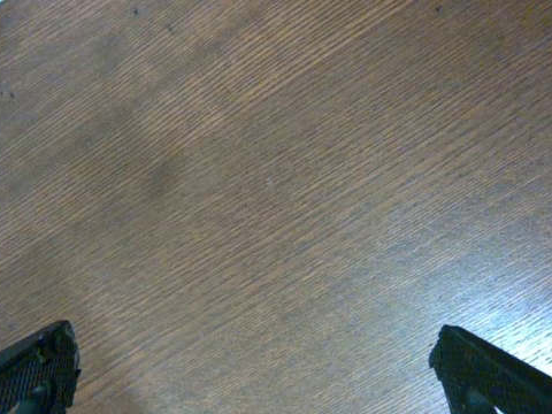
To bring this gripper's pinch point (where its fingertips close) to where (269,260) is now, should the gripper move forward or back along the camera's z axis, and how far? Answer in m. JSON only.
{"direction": "forward", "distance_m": 0.129}

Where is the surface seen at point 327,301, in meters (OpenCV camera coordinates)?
(0.030, 0.056, 0.223)

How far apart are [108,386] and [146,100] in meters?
0.179

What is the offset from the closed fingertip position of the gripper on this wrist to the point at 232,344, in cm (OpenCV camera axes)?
(-2.1, 4.8, 12.8)

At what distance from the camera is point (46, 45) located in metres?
0.230

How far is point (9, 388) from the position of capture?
67 millimetres

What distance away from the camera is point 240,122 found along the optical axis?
0.227 meters

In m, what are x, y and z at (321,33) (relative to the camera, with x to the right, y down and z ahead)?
(0.027, -0.105, 0.227)

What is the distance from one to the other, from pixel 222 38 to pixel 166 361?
0.201 metres

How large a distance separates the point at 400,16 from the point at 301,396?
0.234m

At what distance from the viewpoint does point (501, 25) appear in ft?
0.740

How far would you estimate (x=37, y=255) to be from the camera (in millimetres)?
226

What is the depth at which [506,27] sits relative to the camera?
226 mm

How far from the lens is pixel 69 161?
228 millimetres

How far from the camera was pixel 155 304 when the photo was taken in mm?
224

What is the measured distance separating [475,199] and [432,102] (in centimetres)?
6.2

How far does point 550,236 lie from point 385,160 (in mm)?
103

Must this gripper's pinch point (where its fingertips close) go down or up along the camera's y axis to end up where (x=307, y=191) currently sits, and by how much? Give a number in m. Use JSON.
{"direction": "up", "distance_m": 0.044}

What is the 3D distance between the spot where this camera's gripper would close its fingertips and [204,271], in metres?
0.135

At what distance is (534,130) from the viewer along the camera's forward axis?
0.734ft

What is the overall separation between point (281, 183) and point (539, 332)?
0.562 ft

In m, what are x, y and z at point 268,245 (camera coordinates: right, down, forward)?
(-0.005, 0.023, 0.224)
